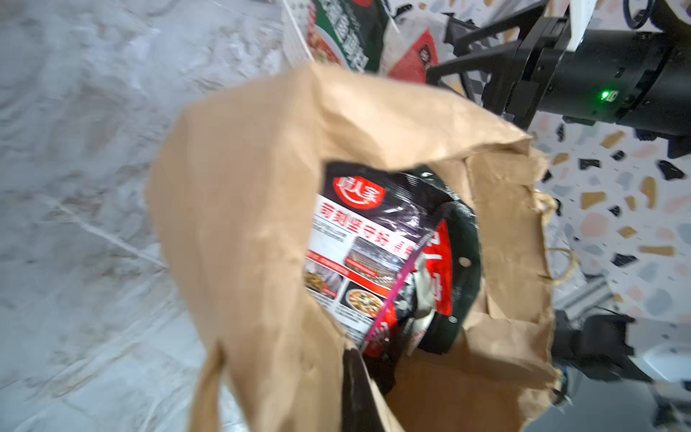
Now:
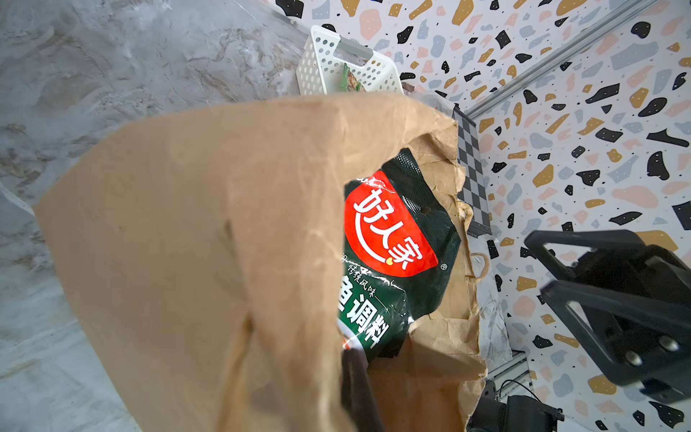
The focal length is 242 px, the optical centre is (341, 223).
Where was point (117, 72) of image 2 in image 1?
[133, 105]
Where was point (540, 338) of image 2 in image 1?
[619, 255]
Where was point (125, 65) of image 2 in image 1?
[137, 97]
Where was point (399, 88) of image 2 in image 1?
[393, 27]
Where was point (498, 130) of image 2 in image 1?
hidden
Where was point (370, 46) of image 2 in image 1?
out of view
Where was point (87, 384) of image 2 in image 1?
[176, 356]
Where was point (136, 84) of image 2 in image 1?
[150, 110]
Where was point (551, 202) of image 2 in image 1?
hidden
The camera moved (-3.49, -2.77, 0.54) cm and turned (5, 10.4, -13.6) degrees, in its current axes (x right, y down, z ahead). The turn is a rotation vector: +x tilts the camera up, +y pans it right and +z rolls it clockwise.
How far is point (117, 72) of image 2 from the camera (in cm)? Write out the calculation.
Same point in image 1: (133, 105)
Lens distortion: small, but non-square pixels can throw off triangulation
Depth ~ 29.5 cm
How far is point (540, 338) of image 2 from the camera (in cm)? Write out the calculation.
Same point in image 1: (619, 255)
Lens distortion: small, but non-square pixels can throw off triangulation
Depth ~ 67.1 cm
